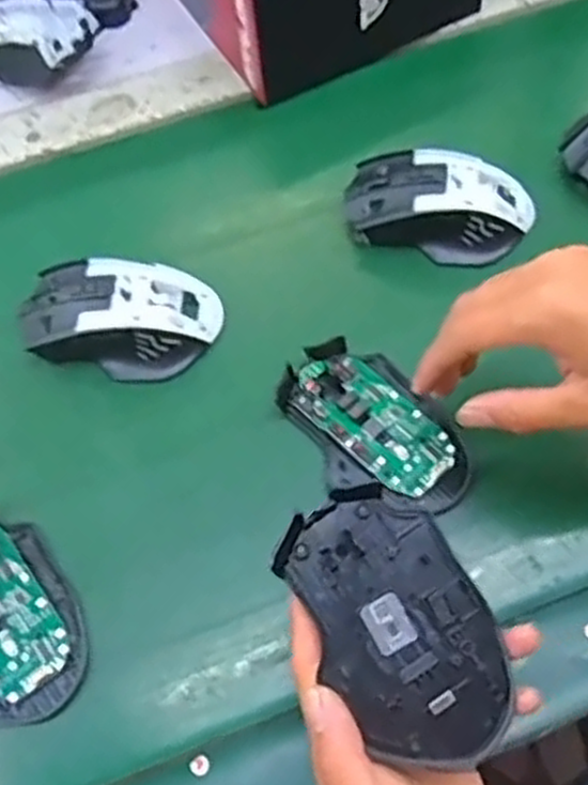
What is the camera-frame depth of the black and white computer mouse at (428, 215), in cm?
51.2
